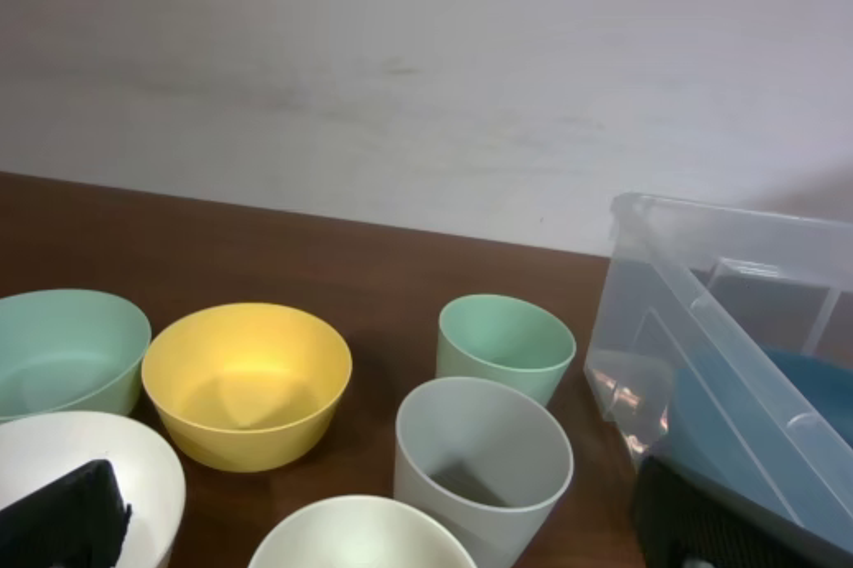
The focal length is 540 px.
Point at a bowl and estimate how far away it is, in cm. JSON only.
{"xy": [247, 364], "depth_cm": 36.9}
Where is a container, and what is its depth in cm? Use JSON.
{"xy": [741, 287], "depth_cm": 39.5}
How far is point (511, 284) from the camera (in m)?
0.536
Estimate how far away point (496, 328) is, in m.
0.343
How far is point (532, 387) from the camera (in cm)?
27.9
